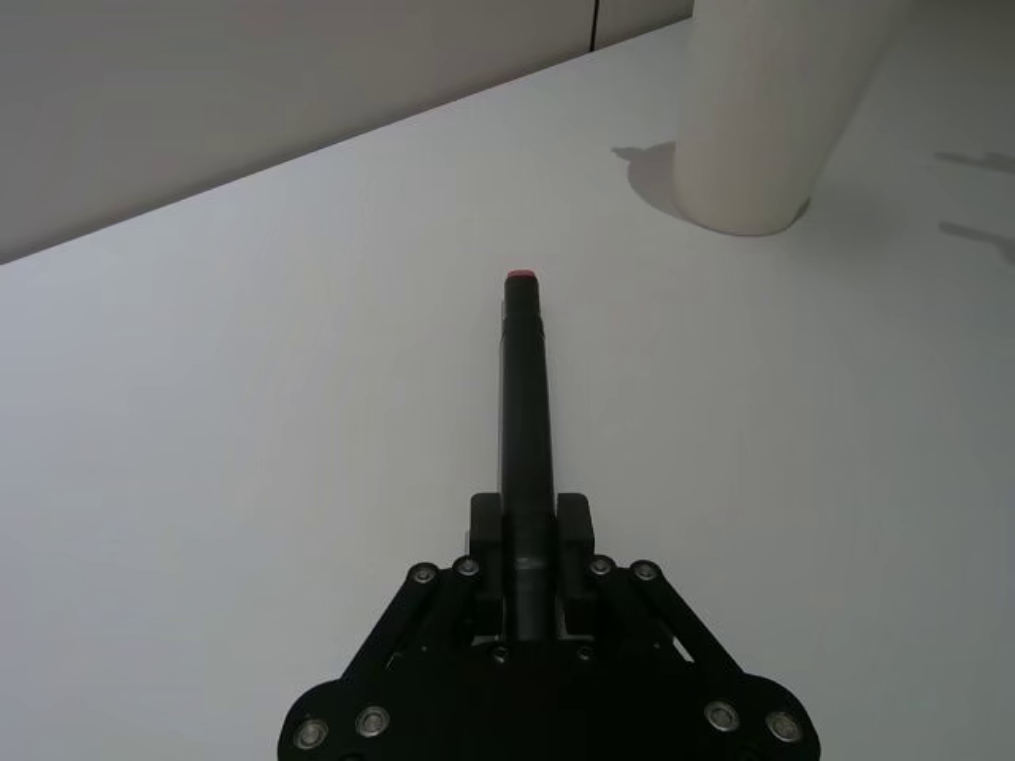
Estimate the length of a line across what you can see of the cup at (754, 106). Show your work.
Actual size ~ 6.9 cm
Edge pixels: (682, 95), (848, 121)
Apparent size = sqrt((848 - 682)**2 + (121 - 95)**2) = 168 px
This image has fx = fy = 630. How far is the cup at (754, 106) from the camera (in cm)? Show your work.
Distance = focal length * actual size / apparent size = 630 * 6.9 / 168 = 25.9 cm
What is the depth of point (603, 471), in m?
0.199
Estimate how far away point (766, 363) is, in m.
0.235
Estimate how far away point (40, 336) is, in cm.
23.4
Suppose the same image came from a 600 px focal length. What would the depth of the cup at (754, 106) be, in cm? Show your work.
Distance = focal length * actual size / apparent size = 600 * 6.9 / 168 = 24.6 cm
